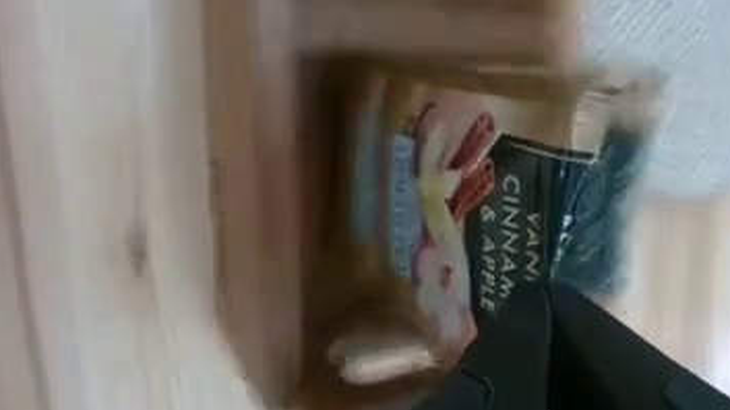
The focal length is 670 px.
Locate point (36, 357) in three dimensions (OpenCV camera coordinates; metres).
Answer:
(-0.078, 0.036, 0.178)

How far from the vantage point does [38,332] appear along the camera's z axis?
0.579 feet

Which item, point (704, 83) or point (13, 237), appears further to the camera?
point (704, 83)

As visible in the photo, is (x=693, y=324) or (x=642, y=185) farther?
(x=693, y=324)

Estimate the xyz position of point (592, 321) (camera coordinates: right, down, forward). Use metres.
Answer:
(0.030, 0.015, 0.086)

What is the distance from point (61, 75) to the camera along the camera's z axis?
165mm

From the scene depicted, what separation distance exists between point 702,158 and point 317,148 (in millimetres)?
154

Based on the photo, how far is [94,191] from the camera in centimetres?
17.4

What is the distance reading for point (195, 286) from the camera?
18.8 cm

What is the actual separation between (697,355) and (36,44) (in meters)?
0.274

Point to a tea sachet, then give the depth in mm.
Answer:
(509, 218), 133 mm

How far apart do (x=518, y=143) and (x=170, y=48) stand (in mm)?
91

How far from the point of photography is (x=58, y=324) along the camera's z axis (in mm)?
178

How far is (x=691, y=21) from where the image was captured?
22.7 cm

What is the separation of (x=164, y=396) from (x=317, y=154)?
3.03 inches

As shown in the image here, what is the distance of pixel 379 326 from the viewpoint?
0.169 meters

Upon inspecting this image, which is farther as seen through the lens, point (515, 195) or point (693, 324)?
point (693, 324)

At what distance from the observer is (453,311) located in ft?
0.482
